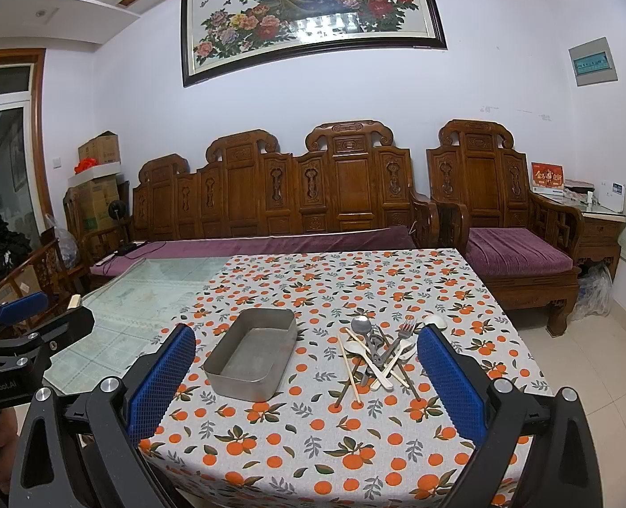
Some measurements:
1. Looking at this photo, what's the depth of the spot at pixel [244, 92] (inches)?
61.1 inches
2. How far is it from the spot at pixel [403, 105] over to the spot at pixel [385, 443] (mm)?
1652 millimetres
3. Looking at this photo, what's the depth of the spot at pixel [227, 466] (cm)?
28.0 centimetres
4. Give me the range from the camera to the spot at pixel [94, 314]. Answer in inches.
27.0 inches
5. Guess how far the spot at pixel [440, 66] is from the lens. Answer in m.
1.258 metres
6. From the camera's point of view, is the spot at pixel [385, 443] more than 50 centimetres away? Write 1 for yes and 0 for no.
0
